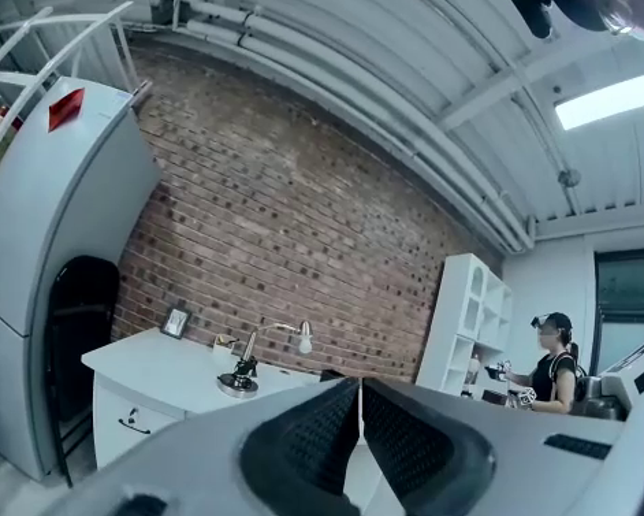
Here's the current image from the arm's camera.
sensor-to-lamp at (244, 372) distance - 0.7 m
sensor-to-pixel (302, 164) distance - 1.3 m
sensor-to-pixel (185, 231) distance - 1.0 m
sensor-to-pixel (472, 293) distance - 1.3 m
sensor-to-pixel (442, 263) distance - 1.6 m
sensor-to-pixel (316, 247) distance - 1.3 m
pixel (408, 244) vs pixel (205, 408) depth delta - 1.0 m
